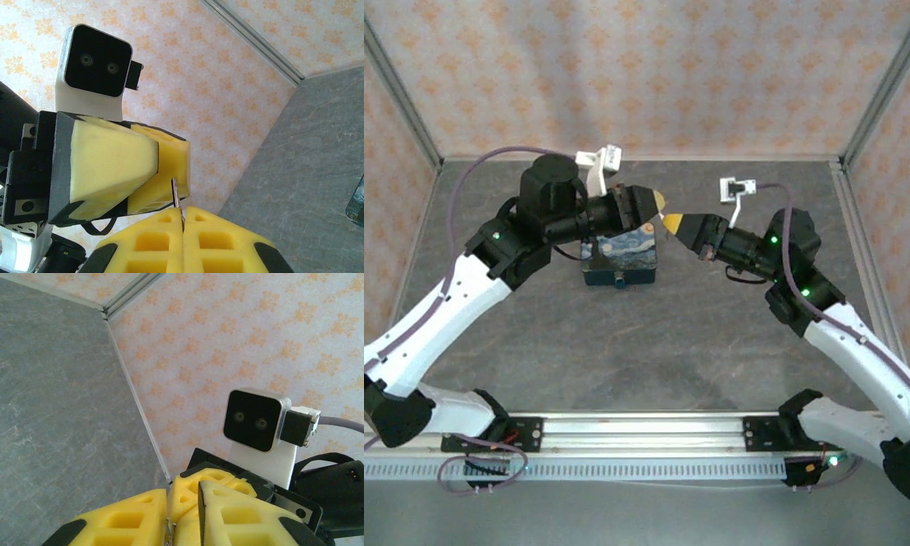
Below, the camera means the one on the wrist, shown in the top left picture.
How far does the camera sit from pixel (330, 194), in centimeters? ~45.8 cm
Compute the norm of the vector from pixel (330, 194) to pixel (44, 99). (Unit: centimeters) ~78.2 cm
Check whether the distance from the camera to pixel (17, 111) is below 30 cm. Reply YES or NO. YES
